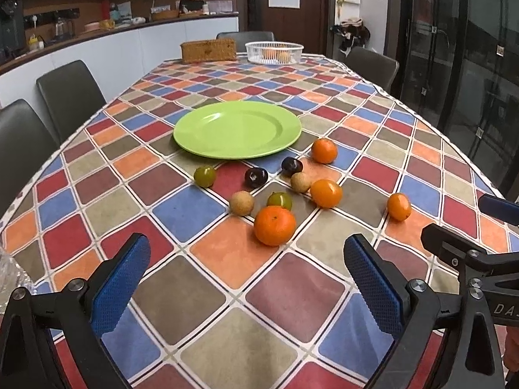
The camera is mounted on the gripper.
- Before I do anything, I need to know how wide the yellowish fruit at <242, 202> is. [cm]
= 2.7
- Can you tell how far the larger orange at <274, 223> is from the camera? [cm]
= 21.6
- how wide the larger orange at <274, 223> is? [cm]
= 3.9
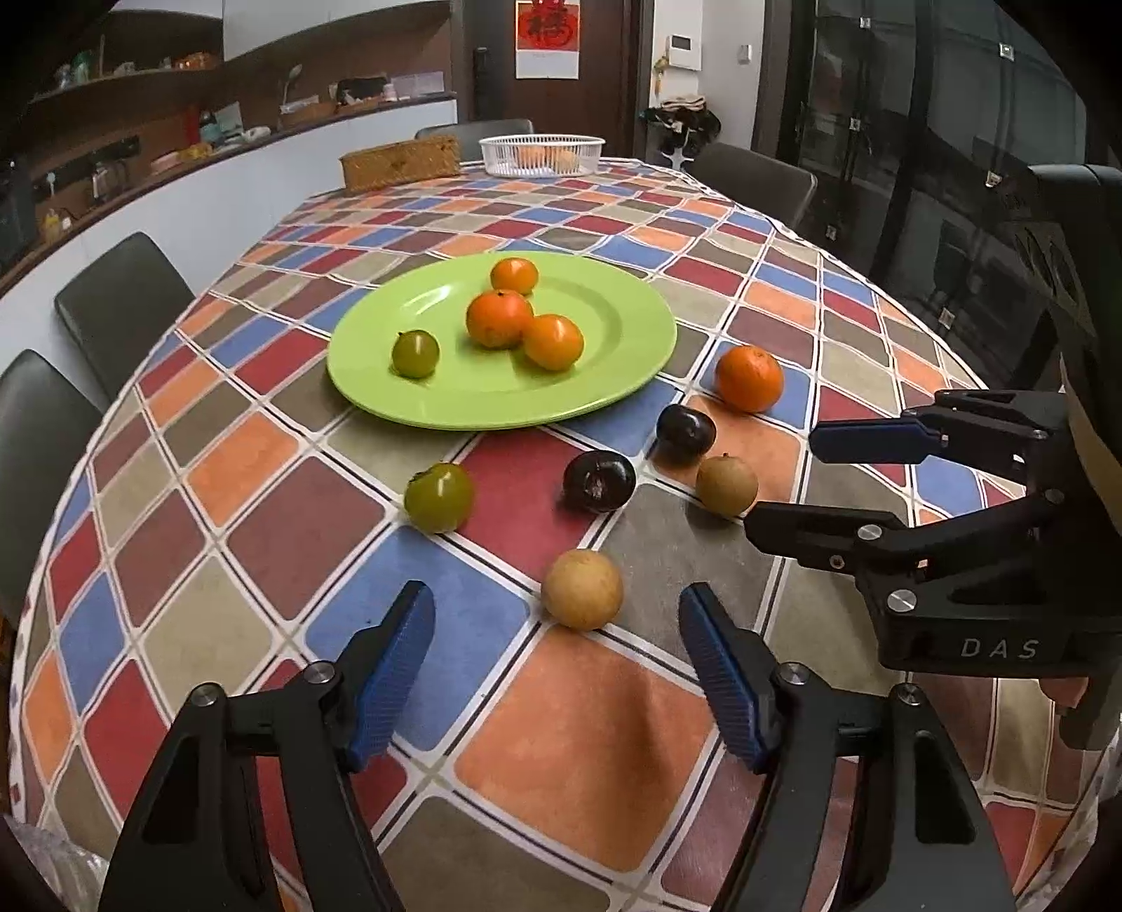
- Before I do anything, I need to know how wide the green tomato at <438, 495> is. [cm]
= 2.8
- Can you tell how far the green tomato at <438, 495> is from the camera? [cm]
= 16.0
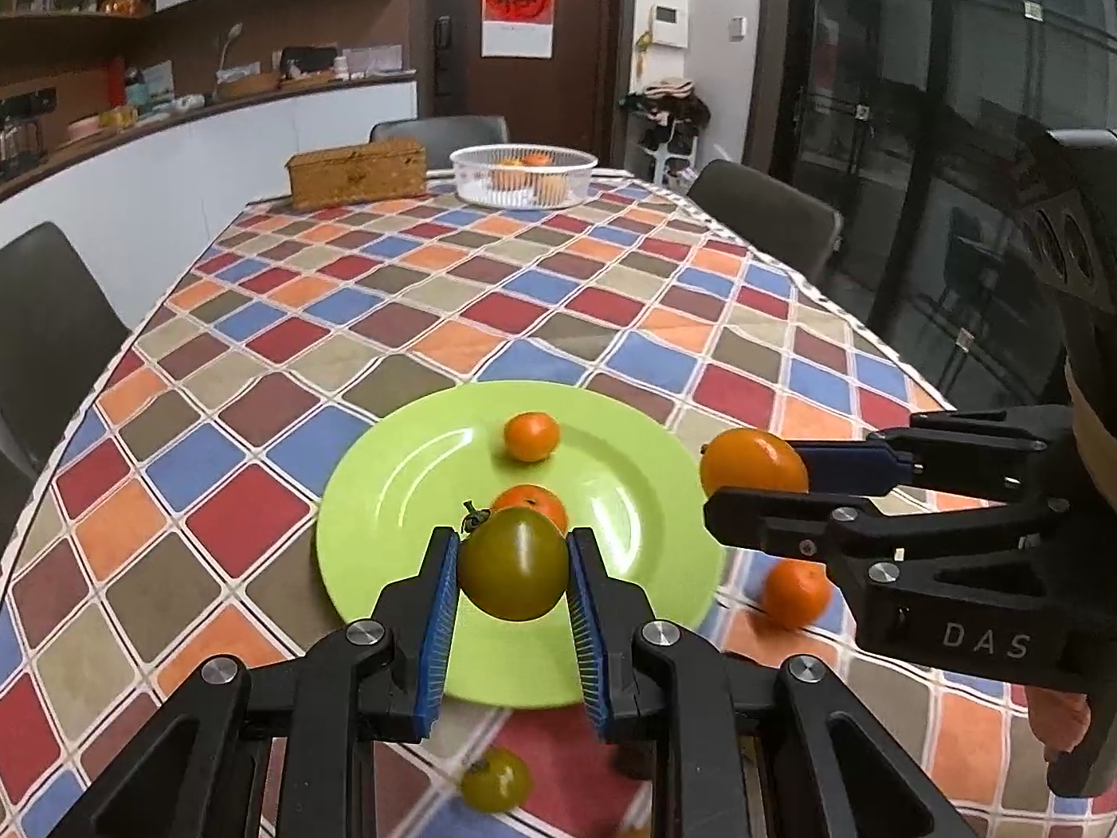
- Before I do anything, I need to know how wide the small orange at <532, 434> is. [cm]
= 3.4
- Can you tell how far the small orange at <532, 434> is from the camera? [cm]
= 29.0
